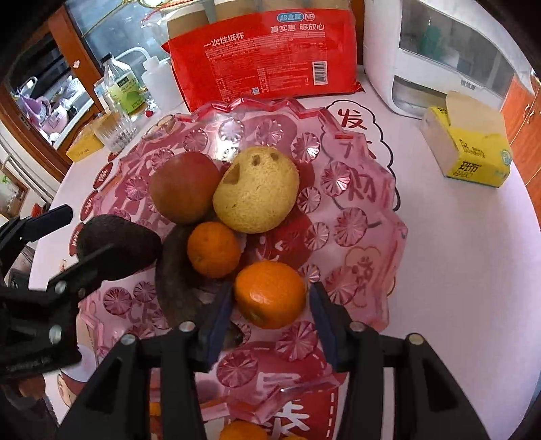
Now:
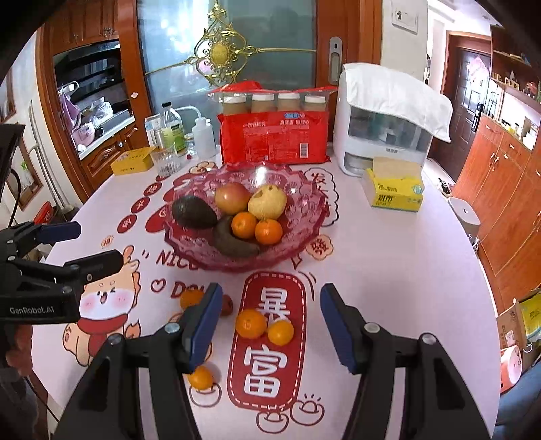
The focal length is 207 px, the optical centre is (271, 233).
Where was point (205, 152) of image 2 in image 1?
[167, 102]
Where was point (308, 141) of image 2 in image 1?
[326, 58]
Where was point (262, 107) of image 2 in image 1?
[234, 10]
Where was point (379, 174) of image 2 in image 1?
[458, 123]
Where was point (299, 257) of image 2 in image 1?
hidden
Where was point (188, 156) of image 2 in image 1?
[148, 113]
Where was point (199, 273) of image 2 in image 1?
hidden
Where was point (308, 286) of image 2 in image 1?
hidden
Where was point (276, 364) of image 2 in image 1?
out of view
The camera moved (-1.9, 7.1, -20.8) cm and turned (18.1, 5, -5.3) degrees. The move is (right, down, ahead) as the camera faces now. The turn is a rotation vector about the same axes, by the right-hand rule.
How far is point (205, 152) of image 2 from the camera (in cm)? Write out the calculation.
Same point in image 1: (167, 102)
Lens distortion: too large to triangulate
Depth by eye ≈ 58.1 cm
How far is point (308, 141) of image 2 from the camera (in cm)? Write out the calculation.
Same point in image 1: (326, 58)
Lens distortion: too large to triangulate
Depth by eye ≈ 49.2 cm
